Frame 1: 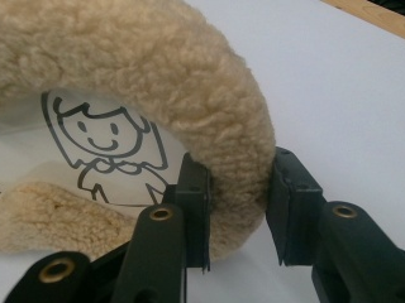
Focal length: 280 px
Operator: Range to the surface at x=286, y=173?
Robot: ~3.1 in
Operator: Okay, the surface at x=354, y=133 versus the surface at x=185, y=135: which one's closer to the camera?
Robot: The surface at x=185, y=135
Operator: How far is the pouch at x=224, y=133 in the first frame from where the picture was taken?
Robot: ~2.9 in
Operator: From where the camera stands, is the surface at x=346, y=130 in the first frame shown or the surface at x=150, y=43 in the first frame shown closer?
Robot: The surface at x=150, y=43 in the first frame shown
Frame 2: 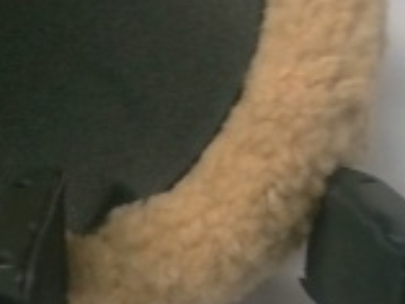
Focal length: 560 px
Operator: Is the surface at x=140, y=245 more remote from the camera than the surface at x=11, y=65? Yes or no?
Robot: No
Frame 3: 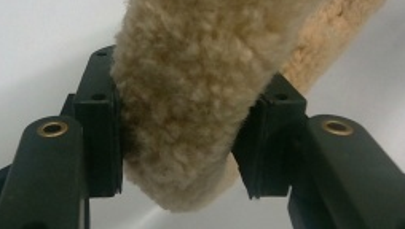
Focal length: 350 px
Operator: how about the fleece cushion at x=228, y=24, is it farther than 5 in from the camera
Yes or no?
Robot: No
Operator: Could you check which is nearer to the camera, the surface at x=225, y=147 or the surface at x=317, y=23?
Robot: The surface at x=225, y=147
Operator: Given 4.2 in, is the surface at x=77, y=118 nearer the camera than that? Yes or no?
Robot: Yes
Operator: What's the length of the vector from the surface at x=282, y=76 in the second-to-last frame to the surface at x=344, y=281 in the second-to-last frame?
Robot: ~1.3 in
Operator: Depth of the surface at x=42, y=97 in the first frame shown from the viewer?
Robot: ~3.1 in
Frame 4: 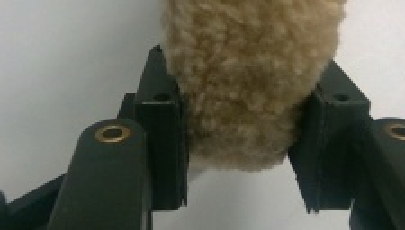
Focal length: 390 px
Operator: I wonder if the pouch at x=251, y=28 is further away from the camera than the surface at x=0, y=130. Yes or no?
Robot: No
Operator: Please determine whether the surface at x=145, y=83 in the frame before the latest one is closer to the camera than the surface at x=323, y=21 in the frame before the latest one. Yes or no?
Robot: Yes
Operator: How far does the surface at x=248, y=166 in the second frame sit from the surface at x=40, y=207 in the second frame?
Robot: ~1.4 in
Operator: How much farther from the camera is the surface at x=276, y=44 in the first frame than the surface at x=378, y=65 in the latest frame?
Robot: 2.3 in
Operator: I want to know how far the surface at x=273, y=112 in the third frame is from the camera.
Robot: ~3.3 in
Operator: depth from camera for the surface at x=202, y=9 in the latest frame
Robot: ~3.1 in
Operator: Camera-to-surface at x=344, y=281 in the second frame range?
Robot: ~3.4 in
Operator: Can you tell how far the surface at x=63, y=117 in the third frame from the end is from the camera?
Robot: ~4.6 in
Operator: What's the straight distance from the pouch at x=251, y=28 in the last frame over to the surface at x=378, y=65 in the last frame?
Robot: ~5.4 in
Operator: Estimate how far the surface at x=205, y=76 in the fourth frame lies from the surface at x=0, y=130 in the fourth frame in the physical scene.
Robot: ~3.2 in
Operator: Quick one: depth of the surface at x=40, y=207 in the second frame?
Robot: ~3.3 in
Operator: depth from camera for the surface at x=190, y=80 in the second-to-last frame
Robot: ~3.2 in
